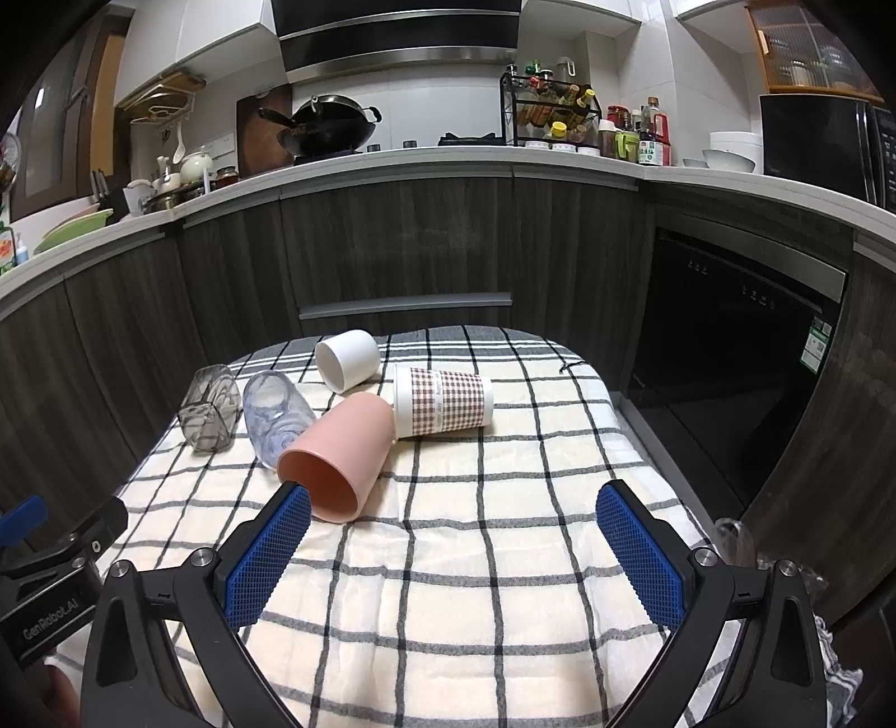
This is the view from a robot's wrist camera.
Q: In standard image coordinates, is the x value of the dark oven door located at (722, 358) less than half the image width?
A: No
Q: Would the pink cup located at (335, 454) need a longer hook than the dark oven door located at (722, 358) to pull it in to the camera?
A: No
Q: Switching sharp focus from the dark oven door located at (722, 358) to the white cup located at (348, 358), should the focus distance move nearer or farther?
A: Nearer
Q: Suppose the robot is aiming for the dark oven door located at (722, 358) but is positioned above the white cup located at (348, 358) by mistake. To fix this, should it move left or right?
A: Right
